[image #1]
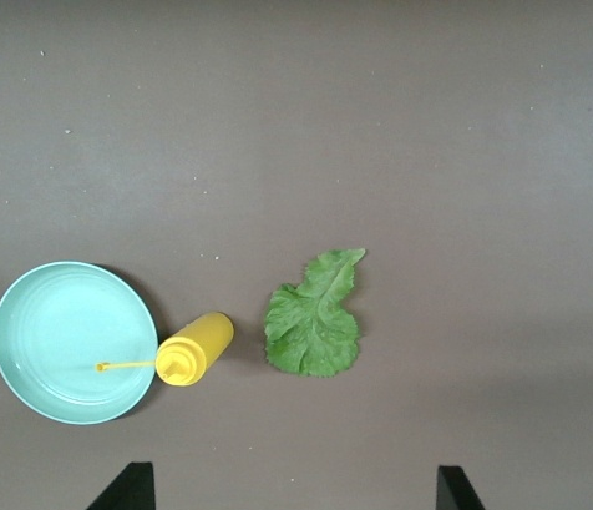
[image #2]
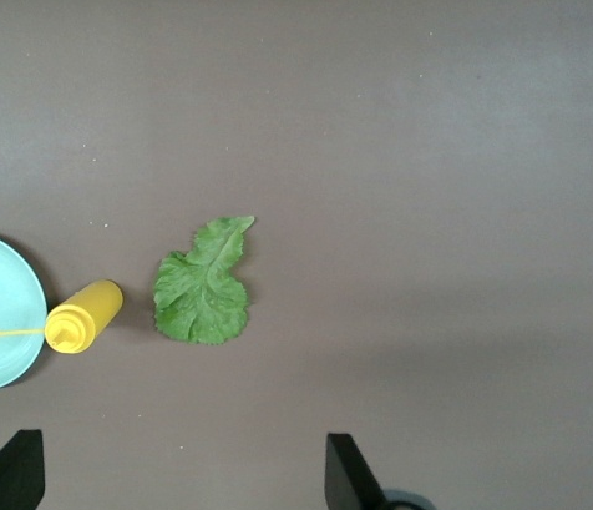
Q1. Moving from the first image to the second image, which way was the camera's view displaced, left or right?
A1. right

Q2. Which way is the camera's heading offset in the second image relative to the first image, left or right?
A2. right

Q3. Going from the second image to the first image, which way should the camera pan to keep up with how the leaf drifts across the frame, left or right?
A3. right

